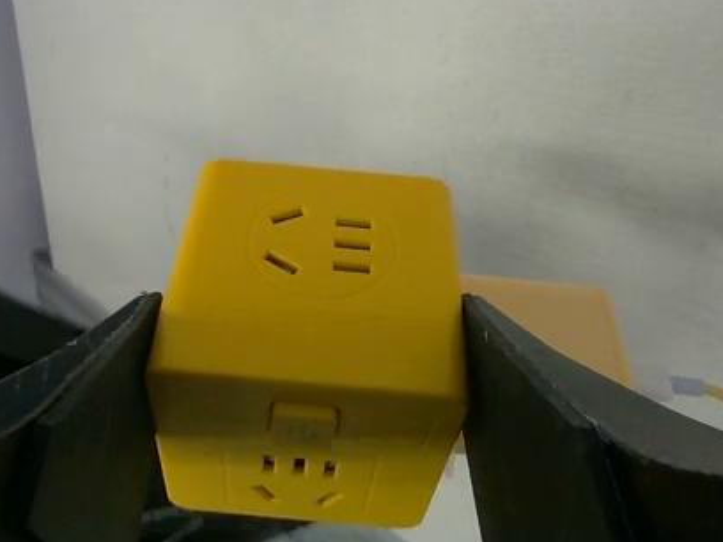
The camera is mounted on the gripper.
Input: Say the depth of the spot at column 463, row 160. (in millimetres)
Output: Approximately 285 millimeters
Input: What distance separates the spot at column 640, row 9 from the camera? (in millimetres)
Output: Approximately 218 millimeters
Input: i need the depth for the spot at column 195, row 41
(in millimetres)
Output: Approximately 399 millimeters
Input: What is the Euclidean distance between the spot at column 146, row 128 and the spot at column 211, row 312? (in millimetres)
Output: Approximately 382 millimeters
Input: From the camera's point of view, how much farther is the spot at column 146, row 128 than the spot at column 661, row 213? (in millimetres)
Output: Approximately 240 millimeters
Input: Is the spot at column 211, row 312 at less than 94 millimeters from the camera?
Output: No
